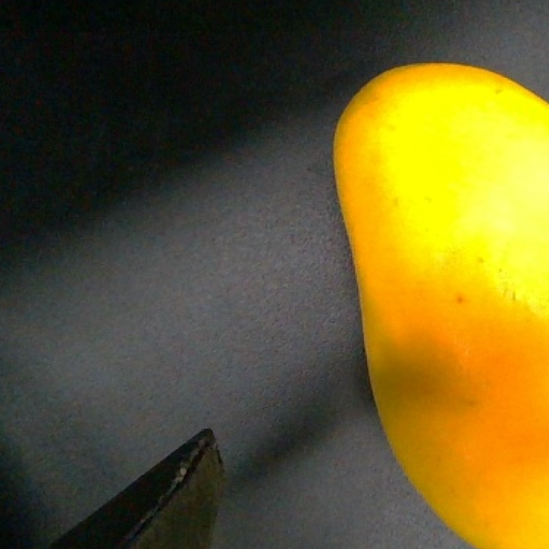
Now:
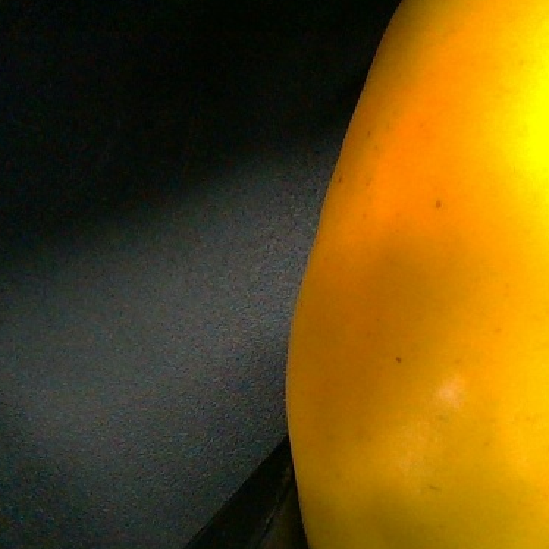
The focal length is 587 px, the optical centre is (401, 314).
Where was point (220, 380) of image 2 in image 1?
[197, 334]
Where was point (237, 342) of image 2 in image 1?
[207, 302]
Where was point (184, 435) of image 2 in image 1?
[171, 380]
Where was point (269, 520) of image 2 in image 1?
on the gripper
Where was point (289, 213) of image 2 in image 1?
[240, 195]
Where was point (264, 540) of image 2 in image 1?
on the gripper
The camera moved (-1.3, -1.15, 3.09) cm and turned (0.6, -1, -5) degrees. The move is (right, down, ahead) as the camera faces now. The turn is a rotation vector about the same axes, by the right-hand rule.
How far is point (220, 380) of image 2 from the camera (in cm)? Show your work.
Same point in image 1: (197, 334)
Lens distortion: small
Corrected for the turn = (197, 334) rotated by (-0.6, 1, 5) degrees = (207, 323)
Disparity in y = 323 − 380 = -57 px
Pixels from centre = 323 − 314 = 9 px
Depth = (focal length × move down − pixels from centre × move ahead) / disparity = (587 × (-1.15) − 9 × 3.09) / (-57) = (-675.05 − 27.81) / (-57) = -702.86 / (-57) = 12.3 cm
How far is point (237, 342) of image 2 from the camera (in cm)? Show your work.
Same point in image 1: (207, 302)
Lens distortion: small
Corrected for the turn = (207, 302) rotated by (-0.6, 1, 5) degrees = (220, 292)
Disparity in y = 292 − 342 = -50 px
Pixels from centre = 292 − 314 = -22 px
Depth = (focal length × move down − pixels from centre × move ahead) / disparity = (587 × (-1.15) − (-22) × 3.09) / (-50) = (-675.05 − (-67.98)) / (-50) = -607.07 / (-50) = 12.1 cm
